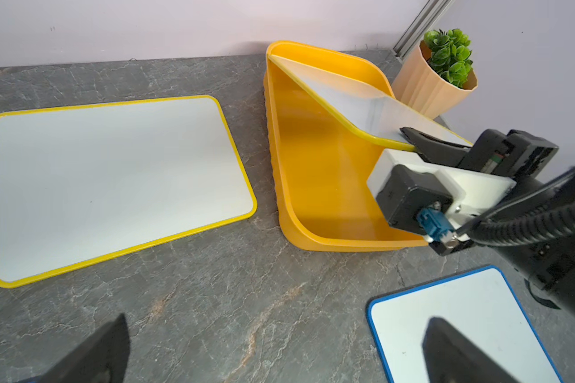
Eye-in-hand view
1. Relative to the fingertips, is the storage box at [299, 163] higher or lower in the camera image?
higher
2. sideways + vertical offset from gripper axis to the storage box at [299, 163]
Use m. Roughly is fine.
right 0.05 meters and down 0.13 meters
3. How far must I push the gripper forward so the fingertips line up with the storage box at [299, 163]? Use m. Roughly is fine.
0.38 meters
